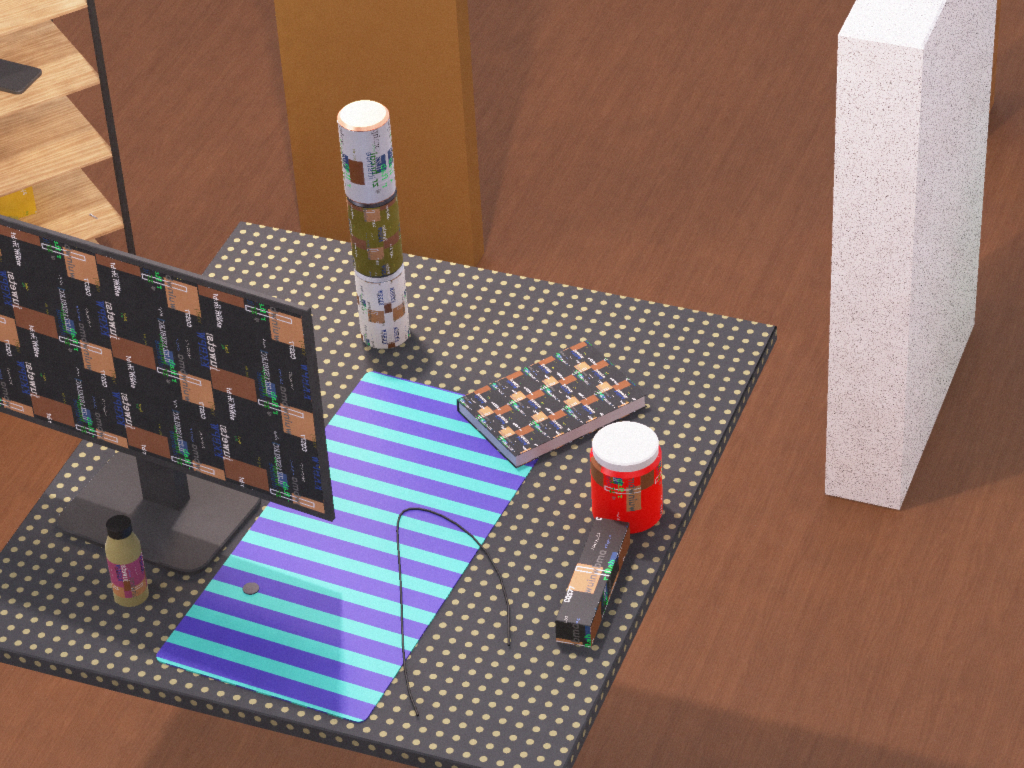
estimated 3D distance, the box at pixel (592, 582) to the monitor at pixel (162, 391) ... 0.57m
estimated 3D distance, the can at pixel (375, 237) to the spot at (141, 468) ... 0.43m
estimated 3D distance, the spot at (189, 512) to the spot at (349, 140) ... 0.51m
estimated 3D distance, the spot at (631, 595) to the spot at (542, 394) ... 0.37m
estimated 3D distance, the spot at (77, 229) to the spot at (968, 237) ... 1.58m
